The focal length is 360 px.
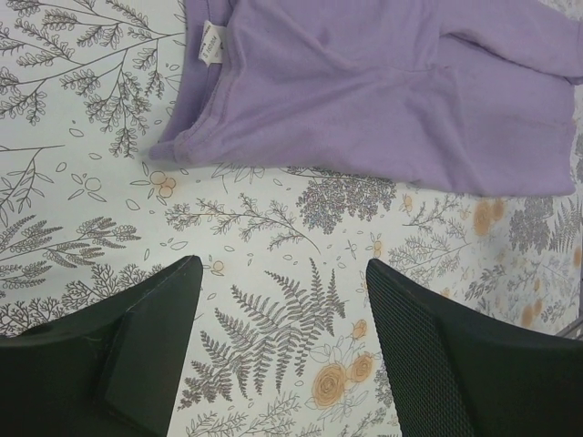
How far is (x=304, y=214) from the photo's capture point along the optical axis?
0.946ft

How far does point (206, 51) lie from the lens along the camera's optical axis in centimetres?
22.5

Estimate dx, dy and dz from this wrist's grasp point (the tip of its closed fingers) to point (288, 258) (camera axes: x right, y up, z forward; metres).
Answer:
(0.004, -0.011, 0.133)

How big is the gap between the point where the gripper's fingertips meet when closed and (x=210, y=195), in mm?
111

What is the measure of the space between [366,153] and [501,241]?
30.3 cm

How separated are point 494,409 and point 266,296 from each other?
0.720 feet

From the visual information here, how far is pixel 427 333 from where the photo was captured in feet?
0.279

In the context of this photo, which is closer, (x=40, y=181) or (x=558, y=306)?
(x=40, y=181)

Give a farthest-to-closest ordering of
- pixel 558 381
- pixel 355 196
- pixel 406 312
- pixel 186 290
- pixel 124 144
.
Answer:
pixel 355 196, pixel 124 144, pixel 186 290, pixel 406 312, pixel 558 381

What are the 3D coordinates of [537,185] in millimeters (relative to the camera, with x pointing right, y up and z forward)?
(379, 55, 527)

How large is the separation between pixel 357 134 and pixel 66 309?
0.237 meters

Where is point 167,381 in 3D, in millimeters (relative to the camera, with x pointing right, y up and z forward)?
(-36, -50, 110)

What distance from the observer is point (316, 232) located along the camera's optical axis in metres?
0.297

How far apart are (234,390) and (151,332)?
19.1 cm

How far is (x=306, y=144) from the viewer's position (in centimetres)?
25.0

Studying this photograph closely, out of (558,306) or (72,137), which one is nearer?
(72,137)

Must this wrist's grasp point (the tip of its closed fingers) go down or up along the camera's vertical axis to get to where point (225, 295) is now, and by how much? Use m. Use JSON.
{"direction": "down", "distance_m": 0.034}

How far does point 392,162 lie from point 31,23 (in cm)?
27.7

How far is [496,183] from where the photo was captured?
45.0 cm

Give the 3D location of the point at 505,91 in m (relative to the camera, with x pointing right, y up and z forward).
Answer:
(0.284, 0.168, 0.455)

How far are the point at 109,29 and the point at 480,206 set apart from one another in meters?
0.432

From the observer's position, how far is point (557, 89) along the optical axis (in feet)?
1.789

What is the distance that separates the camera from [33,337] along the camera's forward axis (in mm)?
66

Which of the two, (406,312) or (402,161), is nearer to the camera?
(406,312)

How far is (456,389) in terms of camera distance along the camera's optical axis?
7.1 cm

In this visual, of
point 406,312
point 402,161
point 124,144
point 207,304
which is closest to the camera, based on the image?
point 406,312

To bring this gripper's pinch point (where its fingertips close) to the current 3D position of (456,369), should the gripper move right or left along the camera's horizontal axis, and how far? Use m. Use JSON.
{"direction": "right", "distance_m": 0.036}
